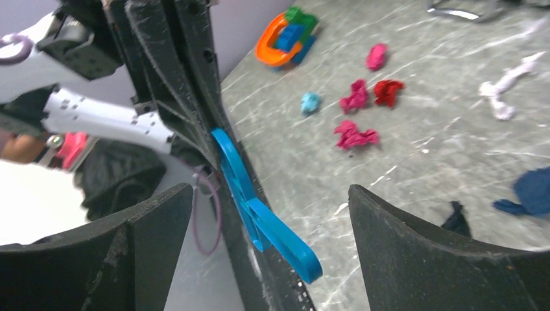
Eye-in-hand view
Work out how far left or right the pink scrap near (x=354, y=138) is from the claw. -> Right 11.8 cm
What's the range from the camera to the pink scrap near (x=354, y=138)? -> About 42.8 cm
